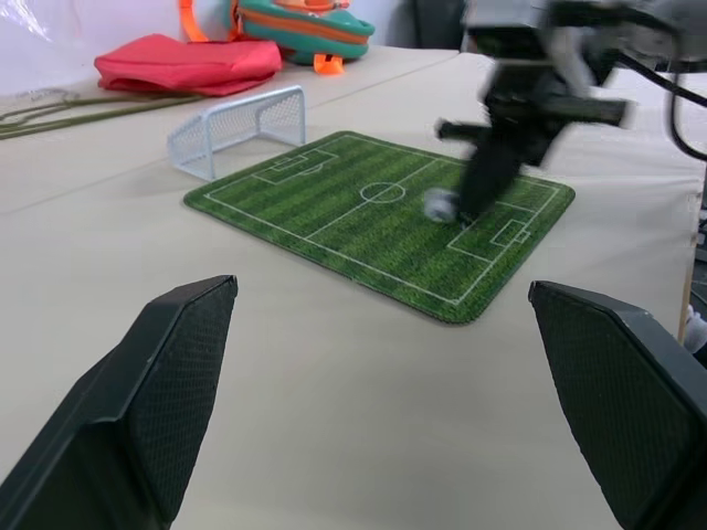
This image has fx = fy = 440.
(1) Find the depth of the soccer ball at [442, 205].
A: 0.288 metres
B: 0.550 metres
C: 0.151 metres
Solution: A
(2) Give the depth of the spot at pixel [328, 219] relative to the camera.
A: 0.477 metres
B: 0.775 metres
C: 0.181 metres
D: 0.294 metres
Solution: D
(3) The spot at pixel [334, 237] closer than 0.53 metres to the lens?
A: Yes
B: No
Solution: A
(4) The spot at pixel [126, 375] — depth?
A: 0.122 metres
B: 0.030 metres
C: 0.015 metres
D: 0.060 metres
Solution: D
